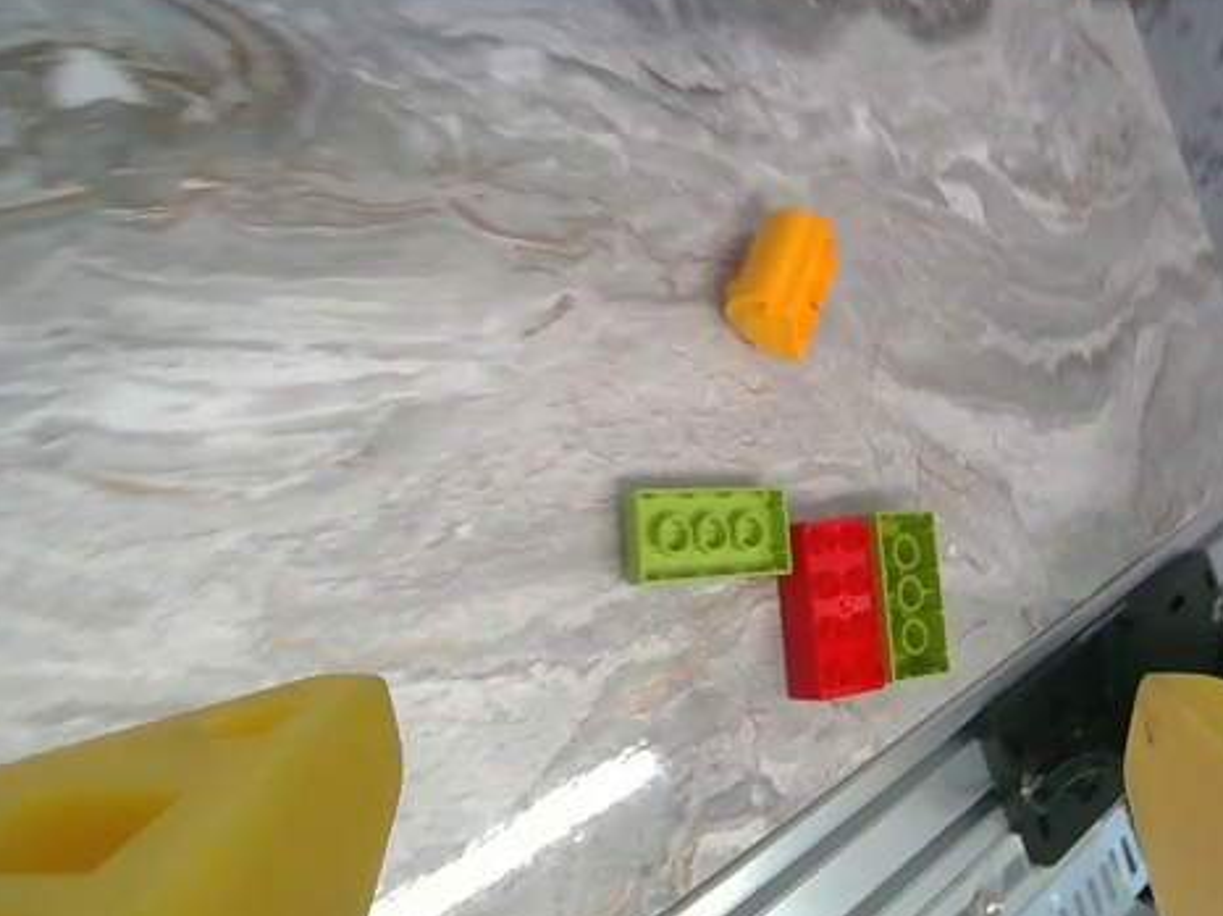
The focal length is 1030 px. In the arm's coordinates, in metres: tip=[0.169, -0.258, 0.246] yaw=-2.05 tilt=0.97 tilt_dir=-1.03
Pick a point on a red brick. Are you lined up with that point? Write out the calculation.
Red brick: pixel (835, 610)
Where the gripper would land if lowered straight down: (224, 706)
Error right in the picture ≈ 0.197 m
Error up in the picture ≈ 0.035 m
Picture right, in the arm's axes = (cos(yaw), sin(yaw)) = (cos(-2.05), sin(-2.05)) = (-0.461, -0.887)
Picture up, in the arm's axes = (-sin(yaw), cos(yaw)) = (0.887, -0.461)
Move = error right * picture right + error up * picture up = 0.197 * (-0.461, -0.887) + 0.035 * (0.887, -0.461) = (-0.060, -0.191) m
New position = tip + move = (0.169, -0.258) + (-0.060, -0.191) = (0.109, -0.449) m
Length of the move = sqrt((-0.060)^2 + (-0.191)^2) = 0.200 m
Lined up (within 0.02 m)? 0.200 >= 0.02, so no
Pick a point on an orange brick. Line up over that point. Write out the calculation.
Orange brick: pixel (780, 284)
Where the gripper would land if lowered straight down: (224, 706)
Error right in the picture ≈ 0.159 m
Error up in the picture ≈ 0.148 m
Picture right, in the arm's axes = (cos(yaw), sin(yaw)) = (cos(-2.05), sin(-2.05)) = (-0.461, -0.887)
Picture up, in the arm's axes = (-sin(yaw), cos(yaw)) = (0.887, -0.461)
Move = error right * picture right + error up * picture up = 0.159 * (-0.461, -0.887) + 0.148 * (0.887, -0.461) = (0.058, -0.209) m
New position = tip + move = (0.169, -0.258) + (0.058, -0.209) = (0.227, -0.467) m
Length of the move = sqrt(0.058^2 + (-0.209)^2) = 0.217 m
Lined up to begin with (within 0.02 m)? 0.217 >= 0.02, so no
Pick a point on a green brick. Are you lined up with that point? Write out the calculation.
Green brick: pixel (704, 534)
Where the gripper would land if lowered straight down: (224, 706)
Error right in the picture ≈ 0.145 m
Error up in the picture ≈ 0.059 m
Picture right, in the arm's axes = (cos(yaw), sin(yaw)) = (cos(-2.05), sin(-2.05)) = (-0.461, -0.887)
Picture up, in the arm's axes = (-sin(yaw), cos(yaw)) = (0.887, -0.461)
Move = error right * picture right + error up * picture up = 0.145 * (-0.461, -0.887) + 0.059 * (0.887, -0.461) = (-0.015, -0.156) m
New position = tip + move = (0.169, -0.258) + (-0.015, -0.156) = (0.154, -0.414) m
Length of the move = sqrt((-0.015)^2 + (-0.156)^2) = 0.157 m
Lined up (within 0.02 m)? 0.157 >= 0.02, so no
